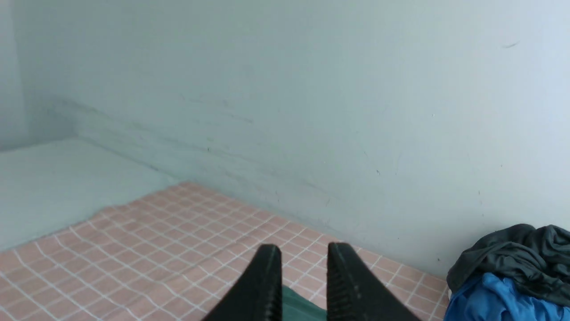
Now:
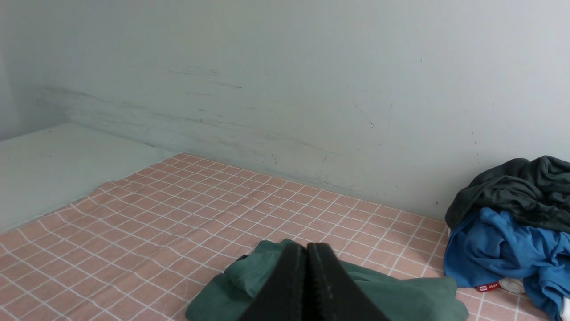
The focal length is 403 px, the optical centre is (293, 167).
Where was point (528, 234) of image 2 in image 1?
[531, 306]
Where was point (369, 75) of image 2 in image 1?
[379, 126]
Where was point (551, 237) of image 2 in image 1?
[554, 311]
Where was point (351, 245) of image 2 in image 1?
hidden
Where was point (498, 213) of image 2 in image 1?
[500, 280]
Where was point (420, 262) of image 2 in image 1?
out of view
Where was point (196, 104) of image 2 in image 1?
[205, 135]
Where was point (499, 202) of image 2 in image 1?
[502, 269]
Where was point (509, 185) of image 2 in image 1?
[513, 252]
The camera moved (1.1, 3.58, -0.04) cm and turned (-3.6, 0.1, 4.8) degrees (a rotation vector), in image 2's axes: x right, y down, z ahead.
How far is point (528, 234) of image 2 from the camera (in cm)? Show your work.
Same point in image 1: (531, 306)
Lens distortion: small
With the camera's turn undone = (531, 306) rotated by (3.6, -0.1, -4.8) degrees = (535, 258)
Parallax in y = 258 − 234 = 24 px
Pixels from centre = 258 − 167 = 91 px
Depth = (focal length × move down − pixels from centre × move ahead) / parallax = (403 × 3.58 − 91 × (-0.04)) / 24 = (1442.74 − (-3.64)) / 24 = 1446.38 / 24 = 60.3 cm
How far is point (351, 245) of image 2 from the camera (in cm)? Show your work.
Same point in image 1: hidden, so can't triangulate
Estimated depth ≈ 76.4 cm
